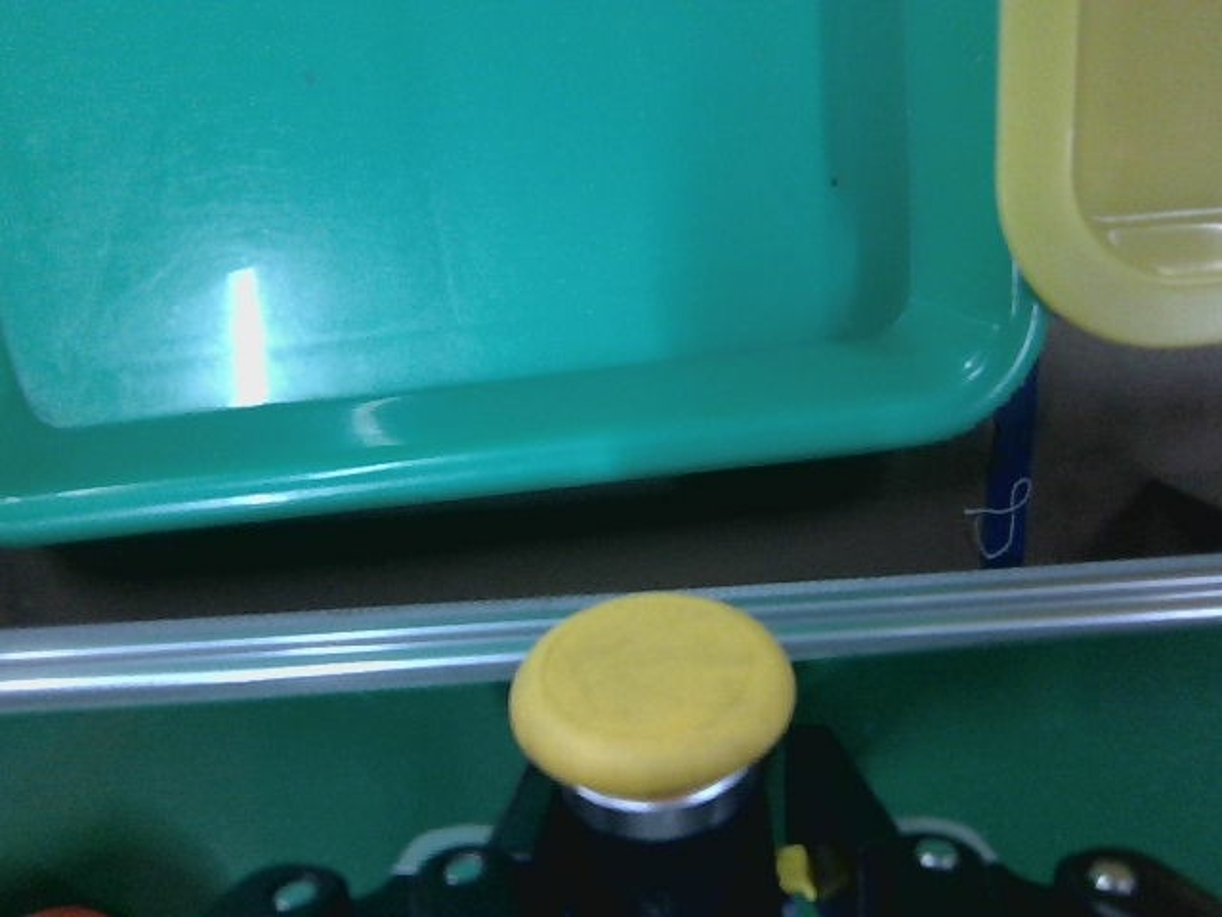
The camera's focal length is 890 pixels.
I'm wondering whether the yellow cap at (659, 692) is less wide than 0.09 metres. Answer yes or no.

yes

Depth comparison between the green tray at (379, 253) and the yellow cap at (659, 692): which is farther?

the green tray

